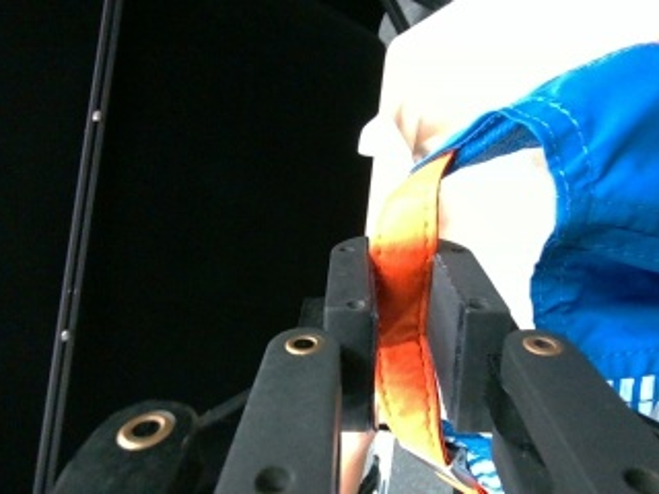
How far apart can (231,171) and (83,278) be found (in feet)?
1.499

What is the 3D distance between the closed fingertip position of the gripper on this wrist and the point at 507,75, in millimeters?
489

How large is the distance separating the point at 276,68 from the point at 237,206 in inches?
17.13

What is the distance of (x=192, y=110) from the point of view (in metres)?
1.223

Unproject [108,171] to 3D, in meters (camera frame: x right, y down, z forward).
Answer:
(-0.536, -0.183, 1.124)

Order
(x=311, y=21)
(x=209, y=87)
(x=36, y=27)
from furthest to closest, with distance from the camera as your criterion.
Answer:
(x=311, y=21), (x=209, y=87), (x=36, y=27)

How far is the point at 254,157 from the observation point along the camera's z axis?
1305 millimetres

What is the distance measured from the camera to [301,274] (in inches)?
54.19

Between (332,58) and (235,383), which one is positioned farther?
(332,58)

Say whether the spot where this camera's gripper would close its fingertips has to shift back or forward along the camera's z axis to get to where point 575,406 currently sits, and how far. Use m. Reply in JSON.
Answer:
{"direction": "back", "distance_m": 0.057}

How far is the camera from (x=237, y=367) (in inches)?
50.55

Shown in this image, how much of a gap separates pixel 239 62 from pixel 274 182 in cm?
34.9

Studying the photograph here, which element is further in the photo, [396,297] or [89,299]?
[89,299]

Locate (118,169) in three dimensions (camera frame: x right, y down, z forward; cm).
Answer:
(-51.7, -19.0, 113.5)

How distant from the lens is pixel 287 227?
1.353 meters

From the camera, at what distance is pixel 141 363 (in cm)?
116.8

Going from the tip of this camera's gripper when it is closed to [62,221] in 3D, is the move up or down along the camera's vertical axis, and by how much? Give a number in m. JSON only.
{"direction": "up", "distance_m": 0.067}

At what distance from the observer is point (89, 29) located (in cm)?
110.5

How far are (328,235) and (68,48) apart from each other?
81.8cm

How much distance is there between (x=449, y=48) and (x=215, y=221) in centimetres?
82.7

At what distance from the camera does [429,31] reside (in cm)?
65.2

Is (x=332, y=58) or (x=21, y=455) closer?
(x=21, y=455)

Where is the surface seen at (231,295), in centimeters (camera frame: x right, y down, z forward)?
(-27.1, 13.5, 127.4)

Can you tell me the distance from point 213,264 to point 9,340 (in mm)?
477

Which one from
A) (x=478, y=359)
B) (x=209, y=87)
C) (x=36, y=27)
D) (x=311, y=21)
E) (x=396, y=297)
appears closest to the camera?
(x=478, y=359)

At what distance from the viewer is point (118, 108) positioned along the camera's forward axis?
1135 mm

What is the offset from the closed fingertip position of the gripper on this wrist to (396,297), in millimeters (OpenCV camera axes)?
(0, 6, 0)
